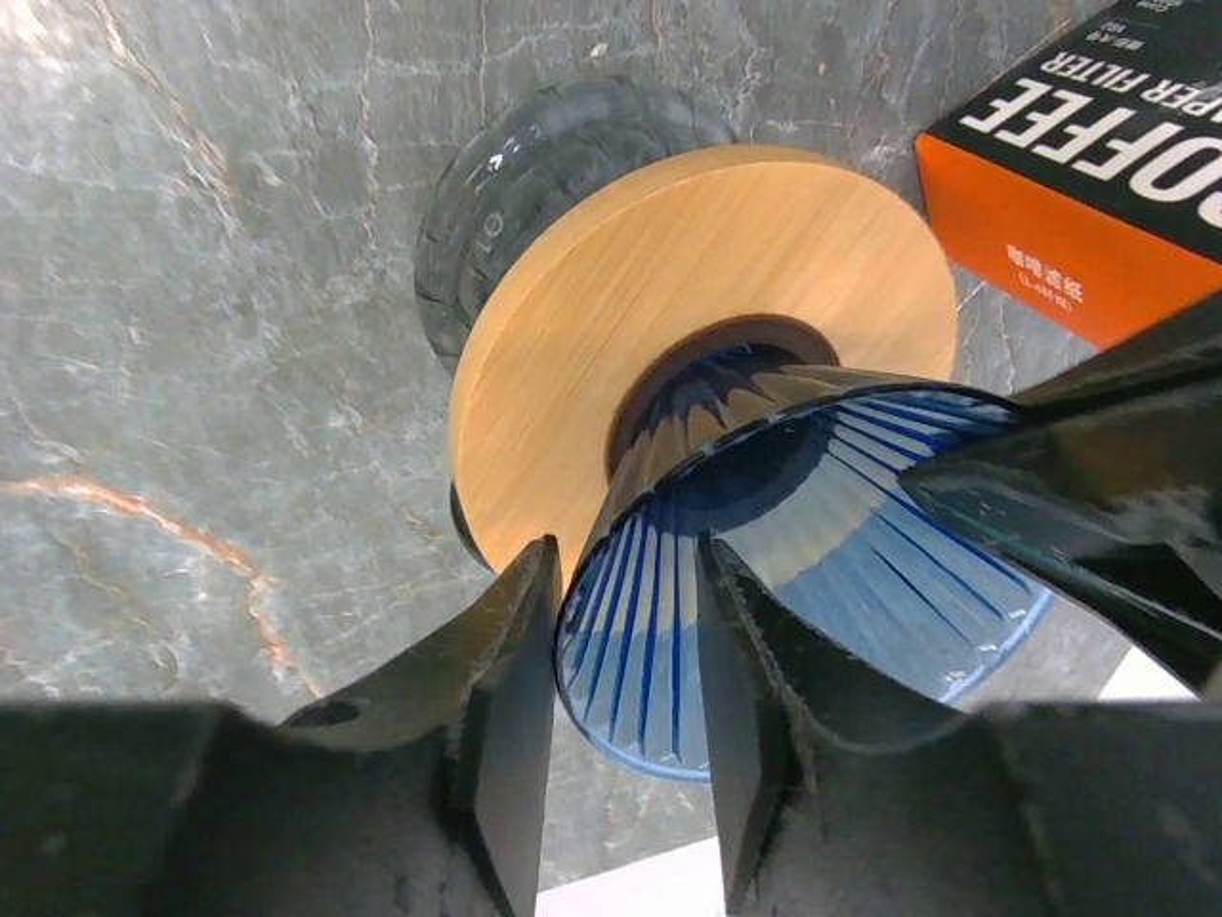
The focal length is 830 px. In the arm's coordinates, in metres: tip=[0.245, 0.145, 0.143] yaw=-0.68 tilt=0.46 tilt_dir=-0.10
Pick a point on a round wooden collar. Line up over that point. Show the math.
Round wooden collar: at (739, 230)
Where the gripper would land: (575, 463)
Offset right in the image ≈ 0.035 m
Offset up in the image ≈ 0.045 m
Image right, in the arm's axes = (cos(yaw), sin(yaw)) = (cos(-0.68), sin(-0.68)) = (0.778, -0.629)
Image up, in the arm's axes = (-sin(yaw), cos(yaw)) = (0.629, 0.778)
Move = offset right · image right + offset up · image up = 0.035 · (0.778, -0.629) + 0.045 · (0.629, 0.778) = (0.056, 0.013) m
Goal = tip + move = (0.245, 0.145) + (0.056, 0.013) = (0.301, 0.158) m
Length of the move = √(0.056² + 0.013²) = 0.057 m
Lined up already (within 0.02 m)? 0.057 ≥ 0.02, so no
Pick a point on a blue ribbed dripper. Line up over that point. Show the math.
Blue ribbed dripper: at (785, 488)
Where the gripper would land: (575, 463)
Offset right in the image ≈ 0.051 m
Offset up in the image ≈ -0.018 m
Image right, in the arm's axes = (cos(yaw), sin(yaw)) = (cos(-0.68), sin(-0.68)) = (0.778, -0.629)
Image up, in the arm's axes = (-sin(yaw), cos(yaw)) = (0.629, 0.778)
Move = offset right · image right + offset up · image up = 0.051 · (0.778, -0.629) + (-0.018) · (0.629, 0.778) = (0.028, -0.046) m
Goal = tip + move = (0.245, 0.145) + (0.028, -0.046) = (0.273, 0.099) m
Length of the move = √(0.028² + (-0.046)²) = 0.054 m
Lined up already (within 0.02 m)? 0.054 ≥ 0.02, so no
